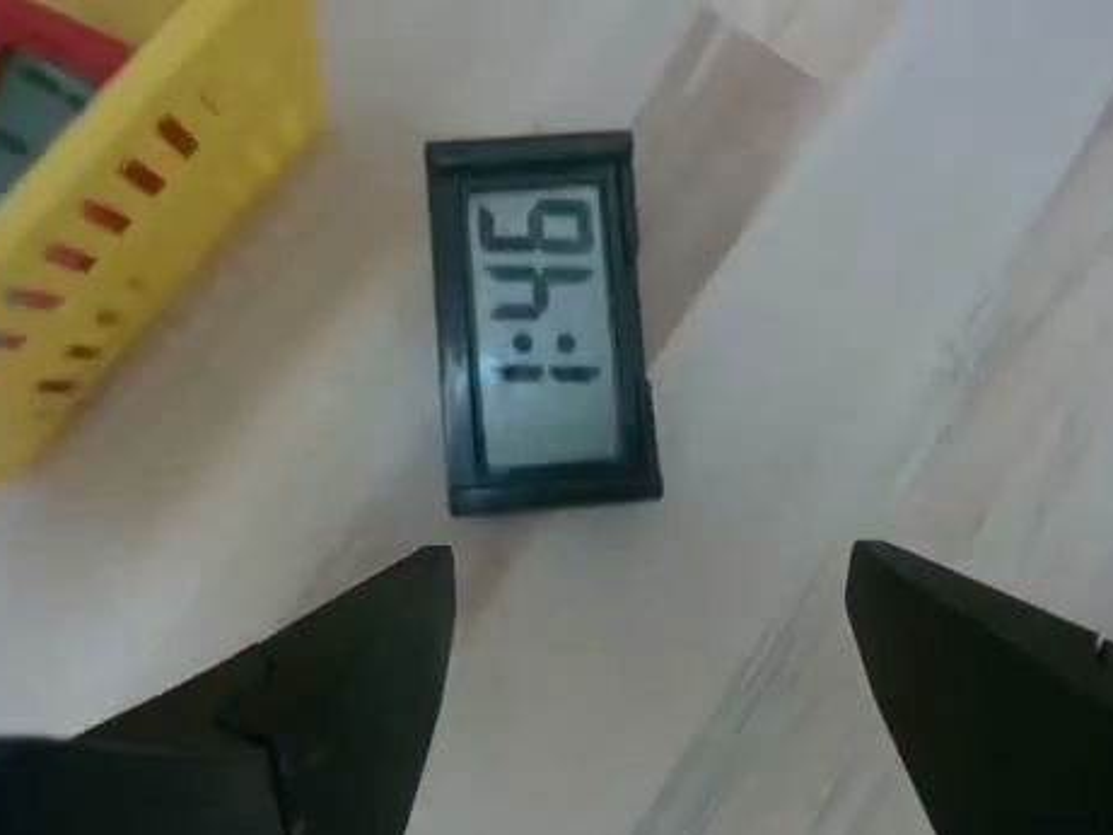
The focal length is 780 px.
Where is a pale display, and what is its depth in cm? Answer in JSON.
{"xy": [542, 324], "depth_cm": 13.1}
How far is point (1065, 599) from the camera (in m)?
0.142
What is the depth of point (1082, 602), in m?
0.142
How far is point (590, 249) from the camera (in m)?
0.132
